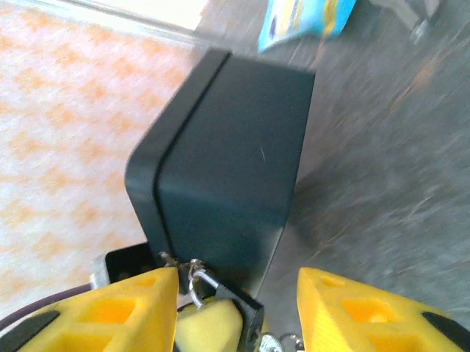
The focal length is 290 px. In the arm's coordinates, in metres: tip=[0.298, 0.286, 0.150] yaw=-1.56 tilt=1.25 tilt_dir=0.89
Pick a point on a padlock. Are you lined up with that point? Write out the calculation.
Padlock: at (197, 282)
Going straight down, the gripper lands: right of the picture
Offset right in the picture ≈ -0.093 m
Offset up in the picture ≈ -0.016 m
Picture right, in the arm's axes = (cos(yaw), sin(yaw)) = (cos(-1.56), sin(-1.56)) = (0.011, -1.000)
Picture up, in the arm's axes = (-sin(yaw), cos(yaw)) = (1.000, 0.011)
Move = offset right × picture right + offset up × picture up = -0.093 × (0.011, -1.000) + (-0.016) × (1.000, 0.011) = (-0.017, 0.093) m
New position = tip + move = (0.298, 0.286) + (-0.017, 0.093) = (0.281, 0.379) m
Distance to move = √((-0.017)² + 0.093²) = 0.095 m
Lined up (within 0.02 m)? 0.095 ≥ 0.02, so no
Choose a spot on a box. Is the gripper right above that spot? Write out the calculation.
Box: at (228, 169)
Going straight down, the gripper lands: right of the picture
Offset right in the picture ≈ -0.029 m
Offset up in the picture ≈ 0.043 m
Picture right, in the arm's axes = (cos(yaw), sin(yaw)) = (cos(-1.56), sin(-1.56)) = (0.011, -1.000)
Picture up, in the arm's axes = (-sin(yaw), cos(yaw)) = (1.000, 0.011)
Move = offset right × picture right + offset up × picture up = -0.029 × (0.011, -1.000) + 0.043 × (1.000, 0.011) = (0.043, 0.029) m
New position = tip + move = (0.298, 0.286) + (0.043, 0.029) = (0.341, 0.315) m
Distance to move = √(0.043² + 0.029²) = 0.052 m
Lined up (within 0.02 m)? 0.052 ≥ 0.02, so no
